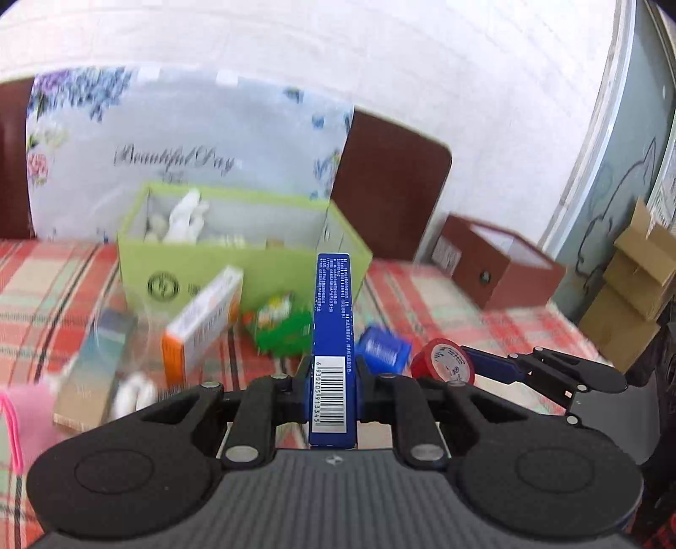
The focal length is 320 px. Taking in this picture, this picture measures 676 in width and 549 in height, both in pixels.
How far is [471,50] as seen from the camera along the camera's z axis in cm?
40.3

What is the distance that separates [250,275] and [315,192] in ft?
0.666

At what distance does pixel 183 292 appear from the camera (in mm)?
306

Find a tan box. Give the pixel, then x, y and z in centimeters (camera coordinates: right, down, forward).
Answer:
(93, 372), at (-18.6, 6.7, 18.5)

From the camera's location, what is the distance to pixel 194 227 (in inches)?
15.13

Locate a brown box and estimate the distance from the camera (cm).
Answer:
(499, 262), 48.1 cm

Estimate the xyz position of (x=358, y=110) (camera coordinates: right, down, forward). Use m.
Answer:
(0.036, -0.258, 0.408)

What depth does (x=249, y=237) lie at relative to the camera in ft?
1.509

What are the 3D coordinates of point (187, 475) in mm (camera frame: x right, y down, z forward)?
(-29, 37, 49)

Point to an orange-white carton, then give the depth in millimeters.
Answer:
(203, 325), 243 millimeters

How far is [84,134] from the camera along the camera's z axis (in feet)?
0.924

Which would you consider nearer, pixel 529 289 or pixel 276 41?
pixel 276 41

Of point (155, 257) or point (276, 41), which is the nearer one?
point (155, 257)

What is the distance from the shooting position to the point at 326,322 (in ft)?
0.465

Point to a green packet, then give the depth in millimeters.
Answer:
(283, 325), 292 millimeters

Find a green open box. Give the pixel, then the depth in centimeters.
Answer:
(237, 254), 29.9 centimeters

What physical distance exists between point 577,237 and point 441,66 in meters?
0.799

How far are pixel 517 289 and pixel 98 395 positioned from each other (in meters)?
0.632

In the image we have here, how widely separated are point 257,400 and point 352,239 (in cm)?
33.3

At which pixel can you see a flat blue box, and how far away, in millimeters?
(333, 338), 135 millimeters

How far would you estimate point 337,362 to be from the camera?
12.6 cm

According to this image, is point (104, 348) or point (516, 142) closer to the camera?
point (104, 348)

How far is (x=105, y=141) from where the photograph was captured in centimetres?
30.2
